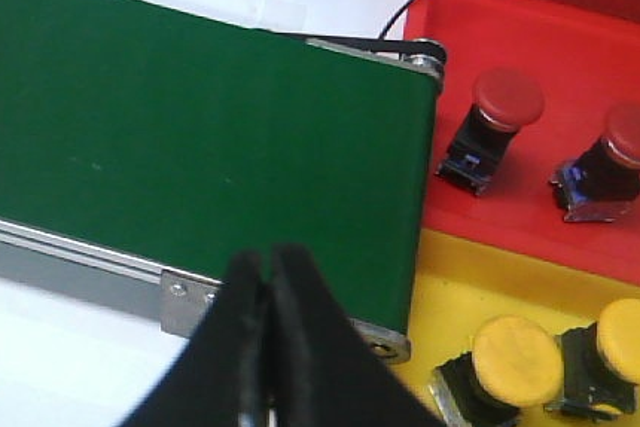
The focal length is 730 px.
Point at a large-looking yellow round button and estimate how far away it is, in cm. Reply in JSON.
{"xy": [515, 357], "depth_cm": 30.5}
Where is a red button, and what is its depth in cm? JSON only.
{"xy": [509, 97], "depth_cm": 38.8}
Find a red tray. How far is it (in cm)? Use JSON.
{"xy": [502, 8], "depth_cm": 53.8}
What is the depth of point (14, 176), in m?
0.339
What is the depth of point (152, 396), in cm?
7.4
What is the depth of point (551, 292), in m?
0.395
